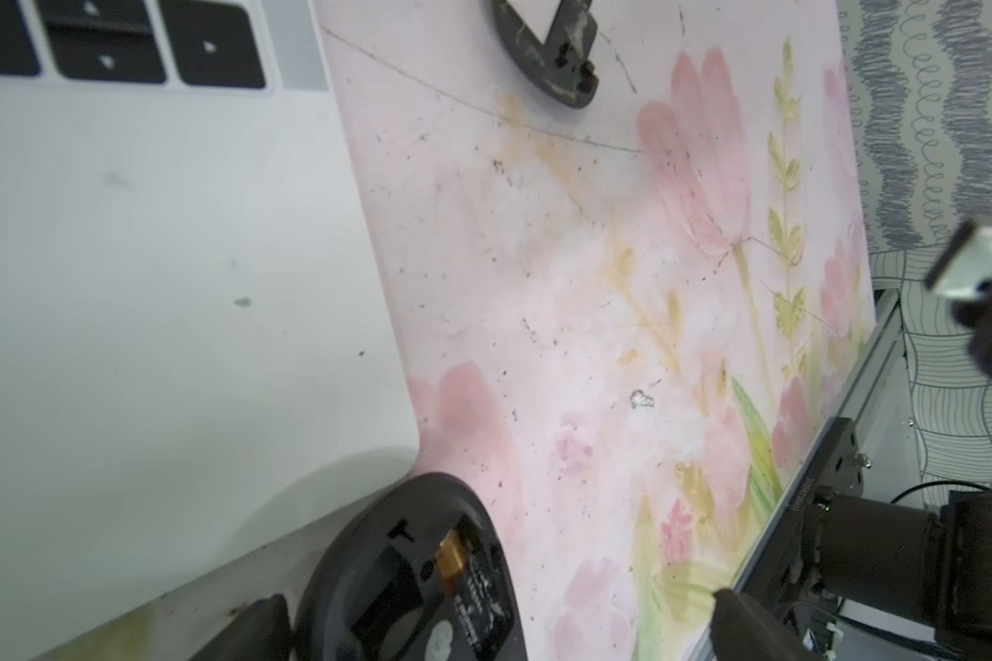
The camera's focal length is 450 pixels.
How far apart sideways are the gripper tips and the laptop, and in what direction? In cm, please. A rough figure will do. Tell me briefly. Close to 7 centimetres to the left.
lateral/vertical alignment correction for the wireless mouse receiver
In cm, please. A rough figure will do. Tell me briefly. The offset is 2 centimetres to the left and 1 centimetre down.
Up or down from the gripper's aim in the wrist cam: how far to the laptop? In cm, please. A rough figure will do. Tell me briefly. Go 5 centimetres up.
